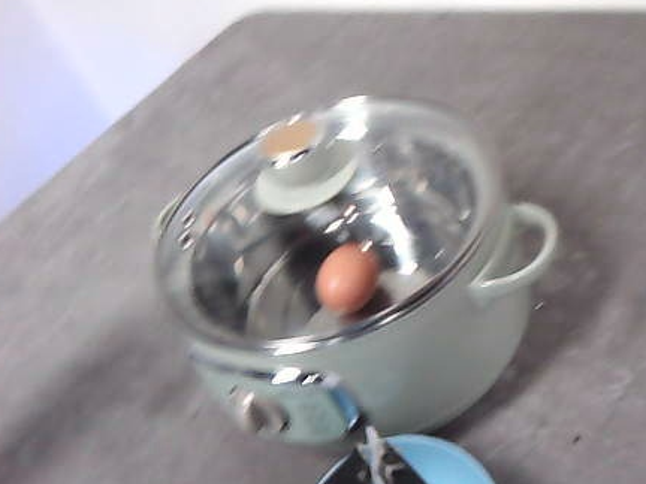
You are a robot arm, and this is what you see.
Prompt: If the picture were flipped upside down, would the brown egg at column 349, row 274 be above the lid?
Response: yes

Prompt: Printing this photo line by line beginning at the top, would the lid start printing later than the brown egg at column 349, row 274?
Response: no

